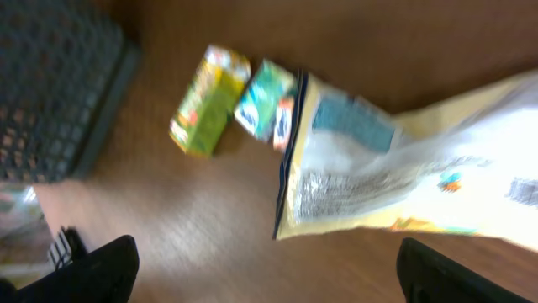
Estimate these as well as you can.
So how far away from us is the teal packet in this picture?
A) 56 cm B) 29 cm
B)
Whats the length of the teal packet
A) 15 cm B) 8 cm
B)
